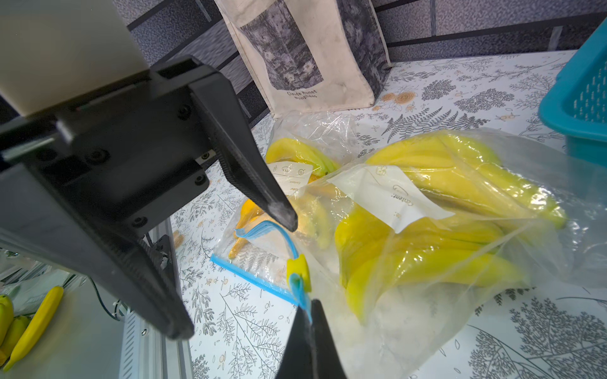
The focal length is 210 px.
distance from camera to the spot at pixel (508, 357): 173 millimetres
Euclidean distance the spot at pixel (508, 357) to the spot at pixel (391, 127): 338 millimetres
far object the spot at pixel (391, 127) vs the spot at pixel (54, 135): the spot at pixel (391, 127)
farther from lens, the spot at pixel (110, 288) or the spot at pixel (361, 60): the spot at pixel (361, 60)
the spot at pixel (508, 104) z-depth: 319 millimetres
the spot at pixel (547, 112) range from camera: 170 millimetres
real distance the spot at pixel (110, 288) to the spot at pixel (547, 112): 295 millimetres
